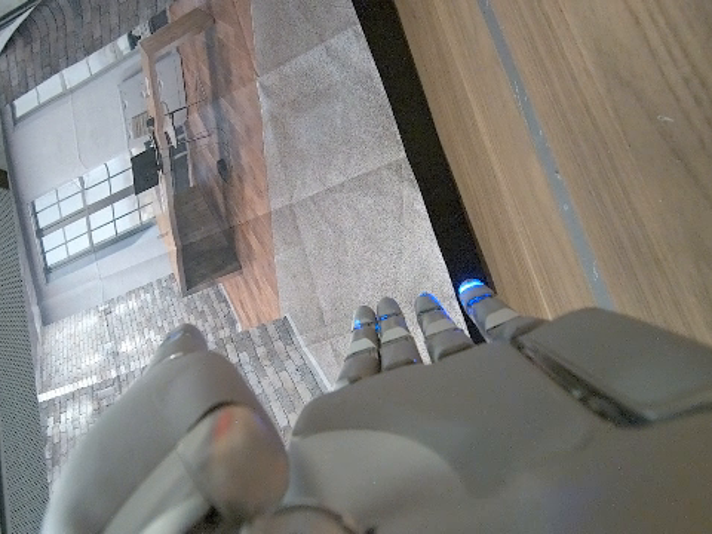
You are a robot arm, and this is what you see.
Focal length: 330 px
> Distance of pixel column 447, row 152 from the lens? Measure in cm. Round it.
About 55cm
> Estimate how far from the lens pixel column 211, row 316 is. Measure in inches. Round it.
About 21in
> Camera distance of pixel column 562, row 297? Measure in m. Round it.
About 0.32m
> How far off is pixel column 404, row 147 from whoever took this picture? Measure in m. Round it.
About 0.55m
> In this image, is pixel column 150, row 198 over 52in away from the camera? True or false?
False
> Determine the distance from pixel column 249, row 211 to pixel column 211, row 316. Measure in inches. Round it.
About 7in
